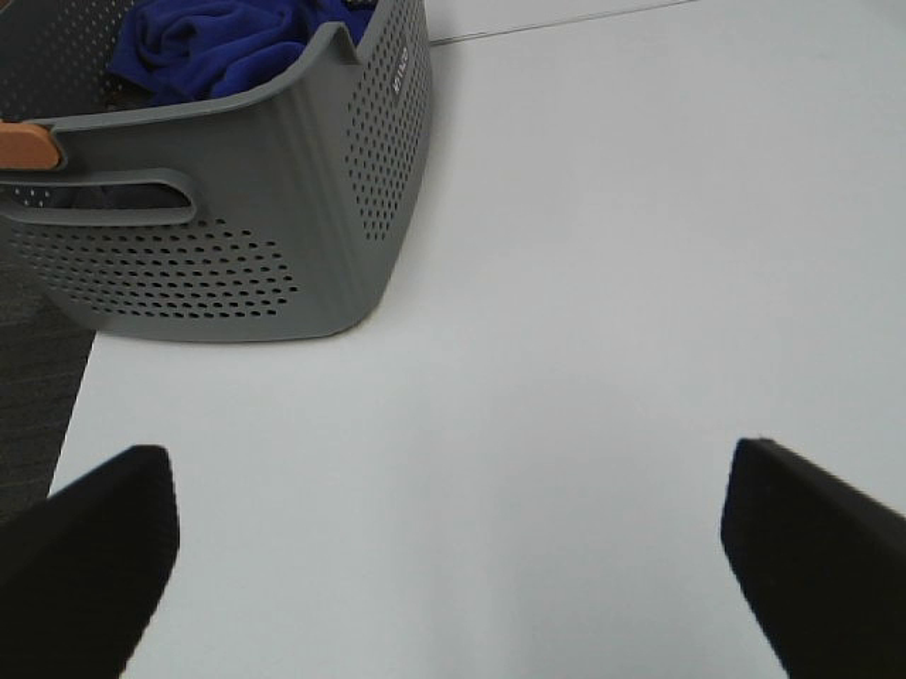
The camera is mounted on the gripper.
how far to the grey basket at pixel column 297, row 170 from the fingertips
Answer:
27.1 cm
